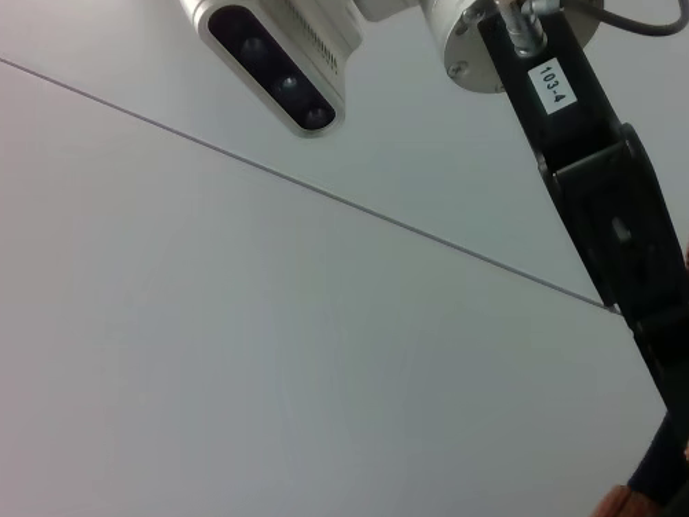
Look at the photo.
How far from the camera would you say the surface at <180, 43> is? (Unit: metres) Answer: 0.739 m
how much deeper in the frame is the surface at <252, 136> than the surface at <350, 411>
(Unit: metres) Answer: 0.141 m
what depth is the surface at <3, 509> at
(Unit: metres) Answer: 0.506 m
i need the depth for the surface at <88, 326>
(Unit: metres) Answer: 0.578 m
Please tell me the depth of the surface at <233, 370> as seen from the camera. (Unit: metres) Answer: 0.552 m
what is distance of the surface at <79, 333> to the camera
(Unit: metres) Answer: 0.575 m
